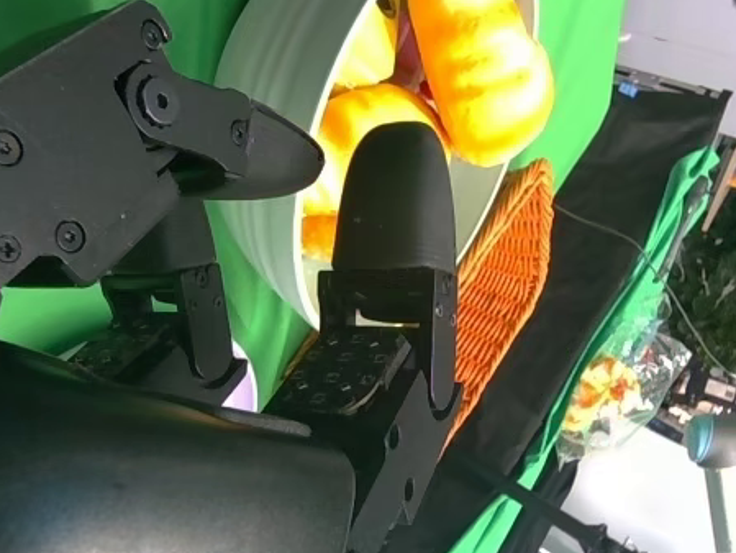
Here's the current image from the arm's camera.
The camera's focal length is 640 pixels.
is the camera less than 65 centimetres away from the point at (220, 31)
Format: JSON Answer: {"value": true}
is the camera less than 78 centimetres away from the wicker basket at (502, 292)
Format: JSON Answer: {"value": true}
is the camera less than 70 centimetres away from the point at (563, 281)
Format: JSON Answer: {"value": false}
